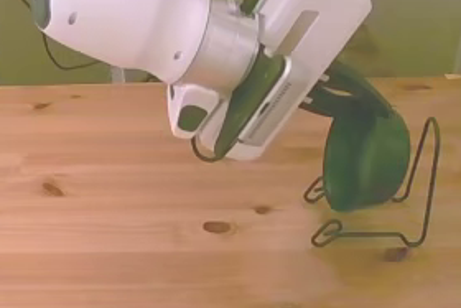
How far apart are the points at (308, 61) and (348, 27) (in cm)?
4.4
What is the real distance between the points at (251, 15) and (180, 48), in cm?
6.9
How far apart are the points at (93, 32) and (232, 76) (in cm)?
11.9
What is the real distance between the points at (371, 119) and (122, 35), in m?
0.265
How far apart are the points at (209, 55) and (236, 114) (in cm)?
9.6
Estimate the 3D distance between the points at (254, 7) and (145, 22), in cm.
9.6
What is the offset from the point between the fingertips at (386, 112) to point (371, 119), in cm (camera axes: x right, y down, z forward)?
-1.7, 0.7, -1.0
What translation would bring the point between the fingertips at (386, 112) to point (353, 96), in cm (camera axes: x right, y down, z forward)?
-4.0, -1.4, -3.2
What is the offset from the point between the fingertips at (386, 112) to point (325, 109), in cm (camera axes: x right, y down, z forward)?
-6.4, -0.2, -2.4
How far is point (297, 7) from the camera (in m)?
0.517
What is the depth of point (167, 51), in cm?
51.0
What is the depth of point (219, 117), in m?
0.586
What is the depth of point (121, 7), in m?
0.483
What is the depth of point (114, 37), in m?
0.492
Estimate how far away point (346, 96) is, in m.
0.596
